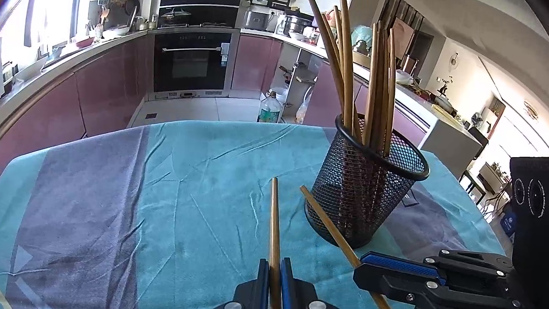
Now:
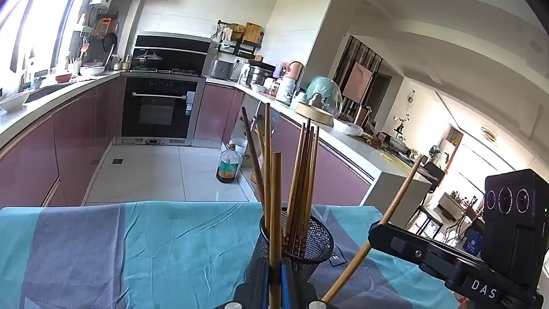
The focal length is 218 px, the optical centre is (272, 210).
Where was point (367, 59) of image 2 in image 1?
[407, 16]
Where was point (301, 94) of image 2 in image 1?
hidden
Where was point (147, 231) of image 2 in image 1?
[175, 152]
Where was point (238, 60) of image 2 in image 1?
[273, 12]
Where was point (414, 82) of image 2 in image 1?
[456, 44]
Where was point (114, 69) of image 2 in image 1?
[140, 29]
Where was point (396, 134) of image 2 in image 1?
[439, 94]
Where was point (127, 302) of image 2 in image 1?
[138, 240]
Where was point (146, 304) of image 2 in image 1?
[165, 243]
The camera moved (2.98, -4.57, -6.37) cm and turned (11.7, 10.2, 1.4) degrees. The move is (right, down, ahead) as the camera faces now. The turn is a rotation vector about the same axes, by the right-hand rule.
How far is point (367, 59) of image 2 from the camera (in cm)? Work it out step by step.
In image 1: (407, 16)
Lens distortion: too large to triangulate
Estimated depth ≈ 272.5 cm
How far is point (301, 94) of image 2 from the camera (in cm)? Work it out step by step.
In image 1: hidden, so can't triangulate
Estimated depth ≈ 136.2 cm
